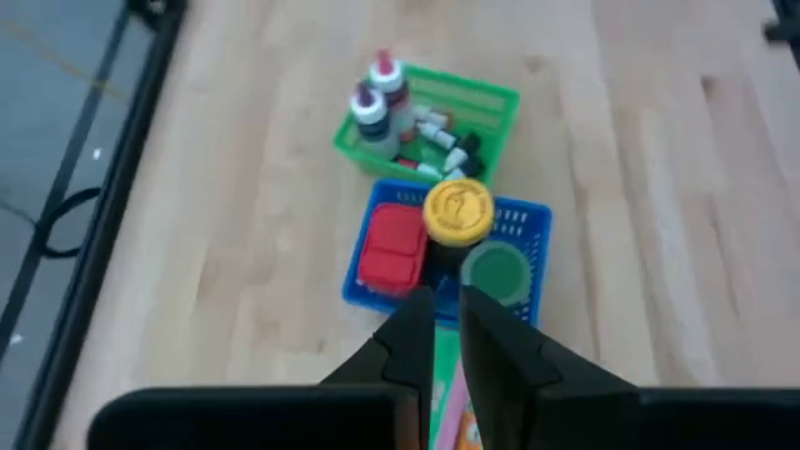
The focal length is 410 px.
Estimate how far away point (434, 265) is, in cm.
32.7
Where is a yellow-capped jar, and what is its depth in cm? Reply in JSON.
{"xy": [459, 211], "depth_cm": 27.9}
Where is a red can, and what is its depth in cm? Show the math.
Pixel: (390, 245)
Edges: (383, 293), (404, 206)
Size in the image = sqrt((404 - 383)**2 + (293 - 206)**2) = 89 px
Physical size ~ 6.8 cm
Depth = focal length * physical size / size in the image = 410 * 6.8 / 89 = 31.3 cm
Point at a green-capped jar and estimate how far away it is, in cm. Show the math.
Pixel: (499, 271)
Edges: (468, 255), (531, 286)
Size in the image = sqrt((531 - 468)**2 + (286 - 255)**2) = 70 px
Physical size ~ 4.4 cm
Depth = focal length * physical size / size in the image = 410 * 4.4 / 70 = 25.8 cm
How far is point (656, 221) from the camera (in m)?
0.370
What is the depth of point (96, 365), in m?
0.391
